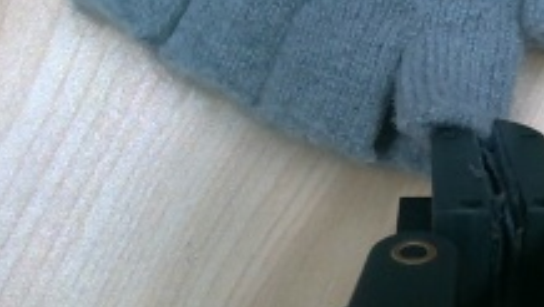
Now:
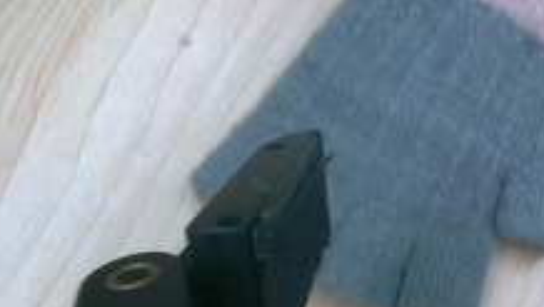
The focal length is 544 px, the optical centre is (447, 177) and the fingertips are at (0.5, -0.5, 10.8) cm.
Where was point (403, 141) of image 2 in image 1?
out of view
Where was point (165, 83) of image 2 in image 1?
out of view
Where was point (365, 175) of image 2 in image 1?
out of view
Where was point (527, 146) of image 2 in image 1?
out of view
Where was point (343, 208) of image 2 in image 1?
[285, 6]
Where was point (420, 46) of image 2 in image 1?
out of view
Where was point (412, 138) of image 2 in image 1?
out of view
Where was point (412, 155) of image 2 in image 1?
out of view
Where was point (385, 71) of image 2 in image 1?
out of view
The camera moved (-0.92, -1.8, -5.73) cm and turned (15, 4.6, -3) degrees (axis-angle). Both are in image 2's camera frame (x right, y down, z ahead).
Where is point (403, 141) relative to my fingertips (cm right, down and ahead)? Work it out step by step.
Same point in image 1: out of view, so can't triangulate
Estimated depth ≈ 18.2 cm
Right of the camera = (x - centre x) * depth / focal length = (403 - 447) * 18.2 / 544 = -1.5 cm
Down from the camera = (y - centre y) * depth / focal length = (141 - 177) * 18.2 / 544 = -1.2 cm
From the fingertips = (right, down, depth) - fingertips = (-1.5, -1.2, 18.2) - (0.5, -0.5, 10.8) = (-2.0, -0.7, 7.4) cm
If I closed now, would that point be between the fingertips? no
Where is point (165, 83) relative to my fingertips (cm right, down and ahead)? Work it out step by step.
Same point in image 1: out of view, so can't triangulate
Estimated depth ≈ 18.0 cm
Right of the camera = (x - centre x) * depth / focal length = (165 - 447) * 18.0 / 544 = -9.3 cm
Down from the camera = (y - centre y) * depth / focal length = (83 - 177) * 18.0 / 544 = -3.1 cm
From the fingertips = (right, down, depth) - fingertips = (-9.3, -3.1, 18.0) - (0.5, -0.5, 10.8) = (-9.8, -2.6, 7.2) cm
If I closed now, would that point be between the fingertips? no
